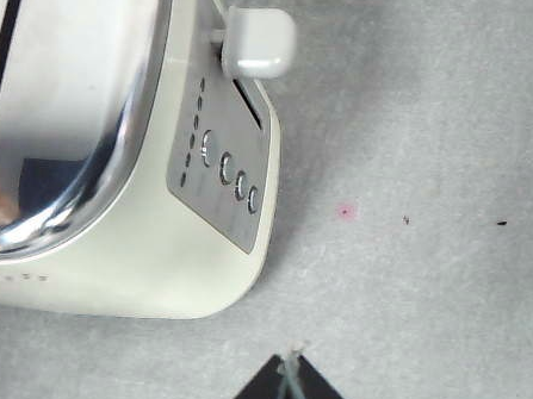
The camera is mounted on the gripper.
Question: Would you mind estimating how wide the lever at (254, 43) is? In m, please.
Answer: 0.029 meters

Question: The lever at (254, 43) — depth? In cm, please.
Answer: 21.1 centimeters

